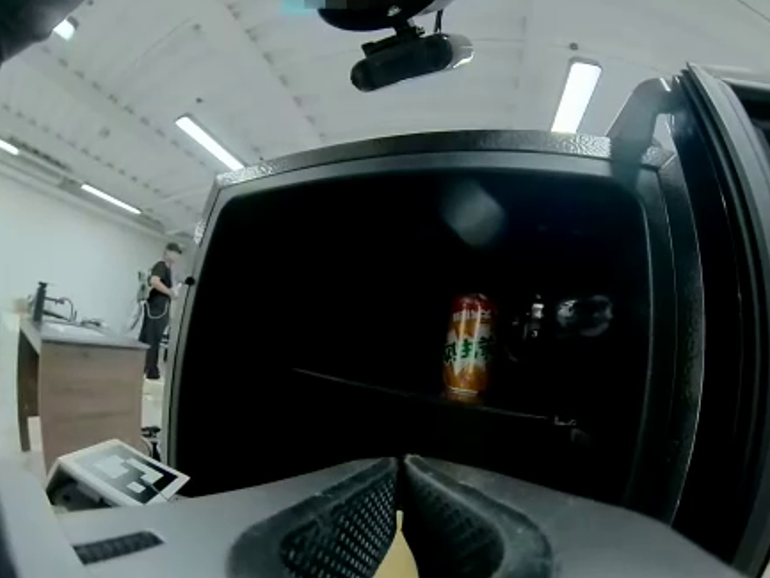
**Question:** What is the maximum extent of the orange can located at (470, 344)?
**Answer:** 11.8 cm

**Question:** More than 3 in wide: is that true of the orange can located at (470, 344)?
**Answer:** no

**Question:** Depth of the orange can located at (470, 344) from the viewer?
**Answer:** 29.0 cm

